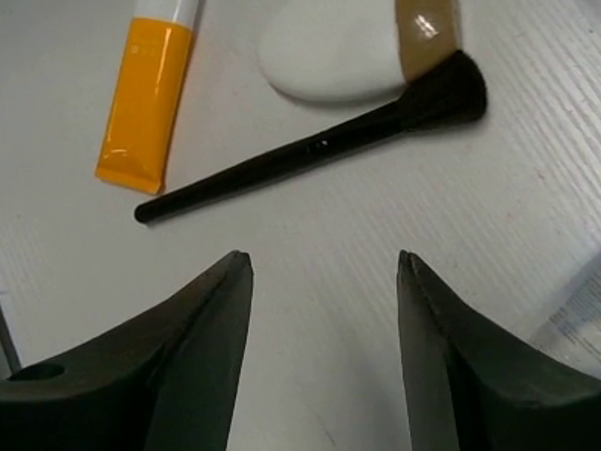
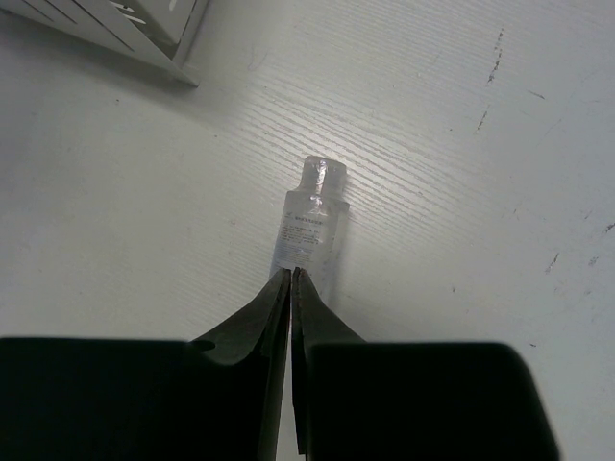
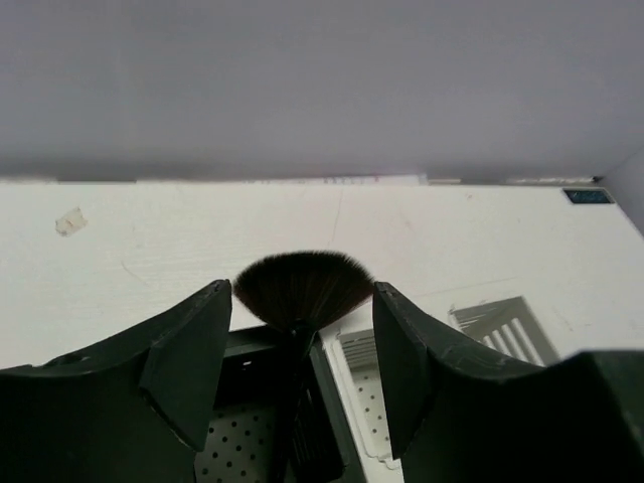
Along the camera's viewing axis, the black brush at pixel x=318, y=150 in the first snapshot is 27.8 cm out.
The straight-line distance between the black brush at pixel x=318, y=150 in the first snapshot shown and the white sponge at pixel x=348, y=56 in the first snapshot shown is 4.5 cm.
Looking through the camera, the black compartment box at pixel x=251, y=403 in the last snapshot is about 31.3 cm away.
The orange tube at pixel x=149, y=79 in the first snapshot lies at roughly 31.7 cm from the camera.
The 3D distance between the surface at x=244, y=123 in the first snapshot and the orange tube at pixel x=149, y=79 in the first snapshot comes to 5.7 cm.
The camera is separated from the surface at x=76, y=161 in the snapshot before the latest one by 28.6 cm.
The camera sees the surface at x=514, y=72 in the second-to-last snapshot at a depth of 24.7 cm.
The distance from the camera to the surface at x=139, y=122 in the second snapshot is 27.9 cm.
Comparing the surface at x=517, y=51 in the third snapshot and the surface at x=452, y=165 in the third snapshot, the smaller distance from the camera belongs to the surface at x=517, y=51 in the third snapshot.
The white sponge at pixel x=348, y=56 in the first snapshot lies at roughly 26.0 cm from the camera.
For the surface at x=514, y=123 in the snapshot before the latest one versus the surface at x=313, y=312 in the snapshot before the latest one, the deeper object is the surface at x=514, y=123 in the snapshot before the latest one.
